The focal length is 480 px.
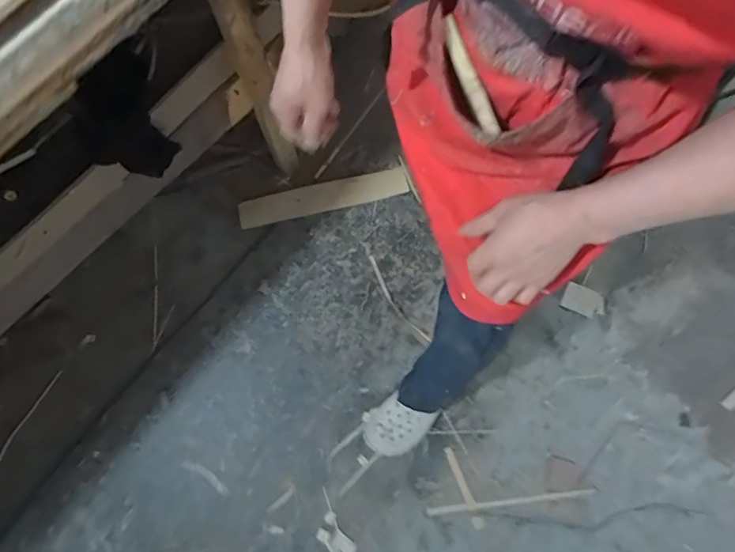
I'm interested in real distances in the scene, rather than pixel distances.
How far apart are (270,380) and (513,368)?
56.6cm

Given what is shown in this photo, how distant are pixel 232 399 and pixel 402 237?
0.56 meters

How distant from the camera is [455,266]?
2.075 ft

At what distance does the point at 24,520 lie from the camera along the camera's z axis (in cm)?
104.6

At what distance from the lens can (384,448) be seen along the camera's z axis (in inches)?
41.27

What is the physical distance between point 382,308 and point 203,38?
685mm

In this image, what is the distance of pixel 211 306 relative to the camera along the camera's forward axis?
118.3 centimetres

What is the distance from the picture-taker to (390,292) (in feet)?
3.89

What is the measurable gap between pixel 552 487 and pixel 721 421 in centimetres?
39.0

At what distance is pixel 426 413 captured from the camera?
103.5 cm

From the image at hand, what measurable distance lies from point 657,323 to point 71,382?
1369mm

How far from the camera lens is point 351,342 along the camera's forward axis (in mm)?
1139

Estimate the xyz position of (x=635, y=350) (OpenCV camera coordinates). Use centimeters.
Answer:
(60.1, 16.8, 108.5)

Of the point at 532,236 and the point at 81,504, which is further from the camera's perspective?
the point at 81,504

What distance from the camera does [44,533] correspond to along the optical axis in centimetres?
104.2

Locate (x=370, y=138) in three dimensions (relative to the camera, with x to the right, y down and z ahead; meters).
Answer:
(0.007, -0.364, 1.275)

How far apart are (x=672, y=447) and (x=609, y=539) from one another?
0.24 m

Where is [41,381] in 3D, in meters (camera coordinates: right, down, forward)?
(-0.759, 0.246, 1.125)

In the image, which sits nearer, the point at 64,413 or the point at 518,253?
the point at 518,253

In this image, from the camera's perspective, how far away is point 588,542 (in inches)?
38.73

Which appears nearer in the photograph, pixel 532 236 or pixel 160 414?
pixel 532 236
